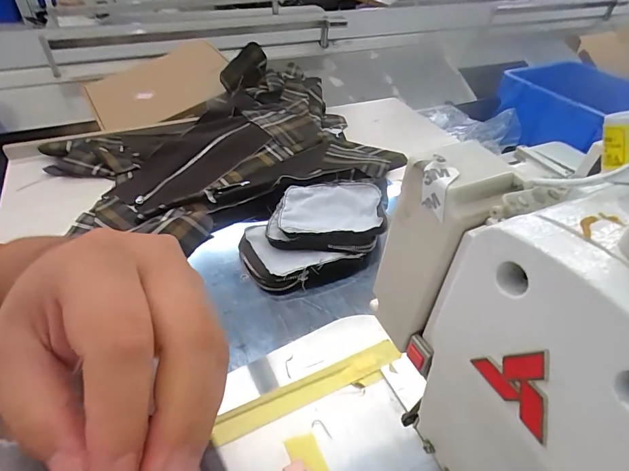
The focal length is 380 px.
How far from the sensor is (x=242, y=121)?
0.69 metres

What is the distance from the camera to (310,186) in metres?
0.55

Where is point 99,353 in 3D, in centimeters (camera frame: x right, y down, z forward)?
(-6.8, 3.8, 12.0)

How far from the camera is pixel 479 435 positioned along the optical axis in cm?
19.5

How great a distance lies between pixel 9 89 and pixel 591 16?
207.2 cm

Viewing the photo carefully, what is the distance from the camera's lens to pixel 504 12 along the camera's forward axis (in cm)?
150.3

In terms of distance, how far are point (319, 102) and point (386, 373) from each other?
635 millimetres

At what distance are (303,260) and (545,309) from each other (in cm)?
32.9

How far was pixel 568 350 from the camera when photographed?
0.431 feet

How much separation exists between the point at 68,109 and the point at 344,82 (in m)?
0.79

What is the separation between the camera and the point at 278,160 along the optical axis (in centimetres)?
67.0

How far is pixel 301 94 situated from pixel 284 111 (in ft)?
0.30

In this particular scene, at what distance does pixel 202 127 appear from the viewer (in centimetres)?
67.0

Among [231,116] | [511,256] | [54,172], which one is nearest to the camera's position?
[511,256]

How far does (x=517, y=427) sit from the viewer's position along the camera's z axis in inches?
6.14

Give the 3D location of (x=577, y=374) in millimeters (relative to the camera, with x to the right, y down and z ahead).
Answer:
(90, 48, 130)

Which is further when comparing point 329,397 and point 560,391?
point 329,397

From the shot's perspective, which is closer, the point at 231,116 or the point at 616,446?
the point at 616,446

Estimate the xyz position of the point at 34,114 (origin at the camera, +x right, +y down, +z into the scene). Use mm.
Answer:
(-714, -309, 963)

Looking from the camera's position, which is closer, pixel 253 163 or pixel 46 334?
pixel 46 334

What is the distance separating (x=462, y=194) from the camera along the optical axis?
0.17m

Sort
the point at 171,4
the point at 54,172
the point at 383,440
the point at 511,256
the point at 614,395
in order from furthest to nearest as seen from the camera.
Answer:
the point at 171,4
the point at 54,172
the point at 383,440
the point at 511,256
the point at 614,395

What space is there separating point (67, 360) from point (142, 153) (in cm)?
54.4
